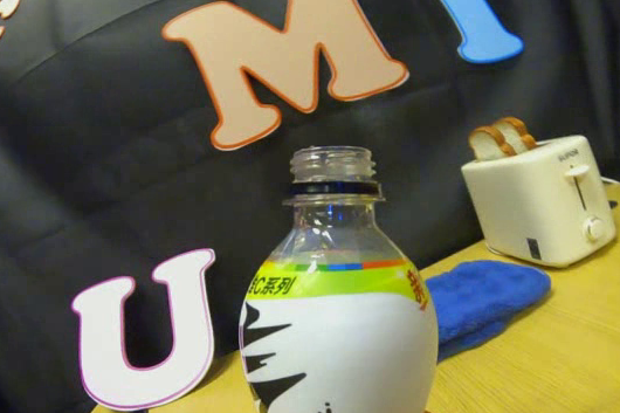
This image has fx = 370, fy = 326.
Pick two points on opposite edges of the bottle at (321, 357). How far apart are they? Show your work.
Actual span ≈ 5.2 cm
Edges: (242, 357), (435, 357)
Span in the image = 435 - 242 = 193 px
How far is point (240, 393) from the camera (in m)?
0.45
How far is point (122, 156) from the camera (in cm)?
56.2
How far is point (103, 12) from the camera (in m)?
0.49
